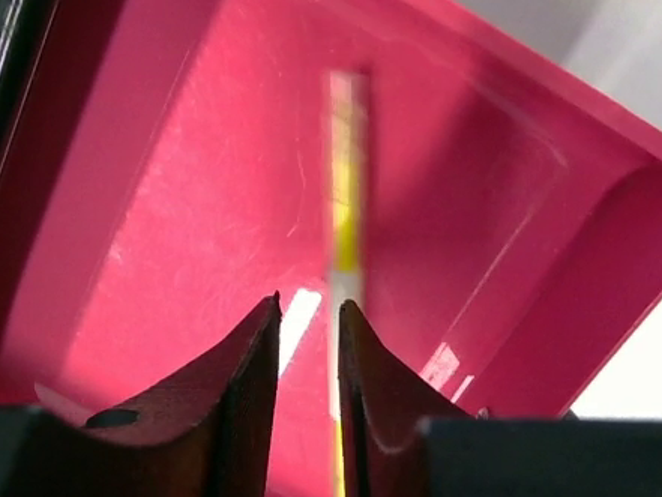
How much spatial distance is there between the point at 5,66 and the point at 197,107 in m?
0.052

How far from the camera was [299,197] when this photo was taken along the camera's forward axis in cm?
16.3

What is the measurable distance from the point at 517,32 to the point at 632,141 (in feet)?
0.464

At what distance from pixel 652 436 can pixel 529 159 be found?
128mm

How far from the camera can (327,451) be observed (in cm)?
18.9

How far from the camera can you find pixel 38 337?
0.603ft

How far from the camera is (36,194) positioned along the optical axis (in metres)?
0.161

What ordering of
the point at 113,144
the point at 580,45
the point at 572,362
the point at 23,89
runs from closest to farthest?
1. the point at 23,89
2. the point at 572,362
3. the point at 113,144
4. the point at 580,45

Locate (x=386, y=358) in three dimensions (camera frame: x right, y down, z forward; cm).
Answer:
(1.0, 1.9, 10.2)

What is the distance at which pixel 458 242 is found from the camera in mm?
162

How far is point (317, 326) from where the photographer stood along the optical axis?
175 millimetres

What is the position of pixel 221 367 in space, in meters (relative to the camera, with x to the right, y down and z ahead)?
(-0.018, 0.019, 0.097)

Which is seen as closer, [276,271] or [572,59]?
[276,271]

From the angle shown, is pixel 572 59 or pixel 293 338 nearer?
pixel 293 338

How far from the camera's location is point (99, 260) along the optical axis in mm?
175

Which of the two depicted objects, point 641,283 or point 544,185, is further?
point 544,185

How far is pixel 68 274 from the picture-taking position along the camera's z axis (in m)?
0.175

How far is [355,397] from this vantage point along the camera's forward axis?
3.42 inches

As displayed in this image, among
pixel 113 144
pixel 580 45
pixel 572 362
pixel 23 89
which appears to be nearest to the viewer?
pixel 23 89

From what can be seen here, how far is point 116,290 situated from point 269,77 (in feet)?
0.263

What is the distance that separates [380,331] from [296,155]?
0.057 m

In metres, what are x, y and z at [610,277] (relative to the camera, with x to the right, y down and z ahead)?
(0.066, 0.007, 0.138)

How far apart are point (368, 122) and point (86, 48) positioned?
7.3cm
